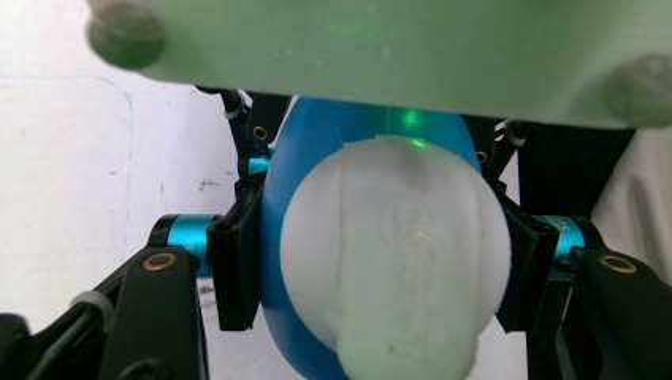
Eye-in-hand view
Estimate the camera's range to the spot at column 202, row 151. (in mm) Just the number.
264
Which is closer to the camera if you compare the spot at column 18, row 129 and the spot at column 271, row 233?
spot at column 271, row 233
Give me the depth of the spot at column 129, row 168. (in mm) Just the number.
261
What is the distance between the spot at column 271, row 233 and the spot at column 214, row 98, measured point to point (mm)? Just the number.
216
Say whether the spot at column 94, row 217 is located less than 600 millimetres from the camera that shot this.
Yes.
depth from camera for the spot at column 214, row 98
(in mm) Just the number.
267
